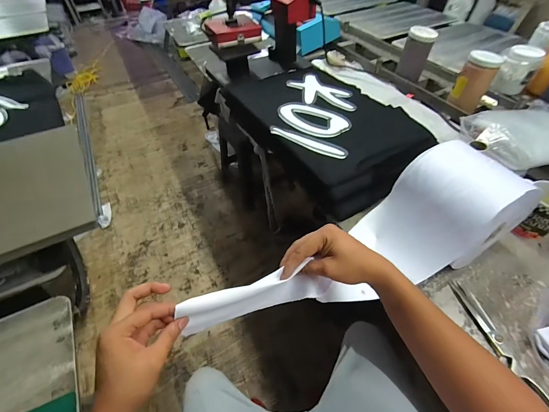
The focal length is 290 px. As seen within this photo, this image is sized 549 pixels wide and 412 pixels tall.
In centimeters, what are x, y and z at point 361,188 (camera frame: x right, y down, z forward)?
(19.8, -4.0, 65.2)

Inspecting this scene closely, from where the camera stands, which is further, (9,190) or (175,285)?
(175,285)

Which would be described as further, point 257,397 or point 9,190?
point 257,397

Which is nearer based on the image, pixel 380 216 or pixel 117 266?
pixel 380 216

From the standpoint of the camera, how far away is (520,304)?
52.8 centimetres

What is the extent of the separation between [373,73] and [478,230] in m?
0.897

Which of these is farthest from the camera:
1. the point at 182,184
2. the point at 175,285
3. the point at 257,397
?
the point at 182,184

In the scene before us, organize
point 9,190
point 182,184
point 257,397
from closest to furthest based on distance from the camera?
point 9,190 < point 257,397 < point 182,184

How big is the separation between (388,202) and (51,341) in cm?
69.6

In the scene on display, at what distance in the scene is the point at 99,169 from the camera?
197.8 cm

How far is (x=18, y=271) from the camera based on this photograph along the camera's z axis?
0.634m

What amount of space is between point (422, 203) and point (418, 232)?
0.188ft

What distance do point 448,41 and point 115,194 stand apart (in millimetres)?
2031

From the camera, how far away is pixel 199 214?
171.3 centimetres

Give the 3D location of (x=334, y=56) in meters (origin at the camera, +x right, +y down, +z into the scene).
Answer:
(0.239, -0.598, 1.146)

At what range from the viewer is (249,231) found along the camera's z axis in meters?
1.583

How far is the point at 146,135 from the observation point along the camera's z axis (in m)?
2.242

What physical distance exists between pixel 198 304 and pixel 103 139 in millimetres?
2259

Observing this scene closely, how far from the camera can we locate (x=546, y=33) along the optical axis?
3.084 feet

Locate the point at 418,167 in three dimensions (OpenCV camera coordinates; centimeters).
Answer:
(27.5, -7.4, 55.0)

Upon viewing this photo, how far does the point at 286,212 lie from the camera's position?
1626 mm

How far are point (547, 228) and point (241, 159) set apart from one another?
123.7 cm

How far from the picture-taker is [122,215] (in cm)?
173.2
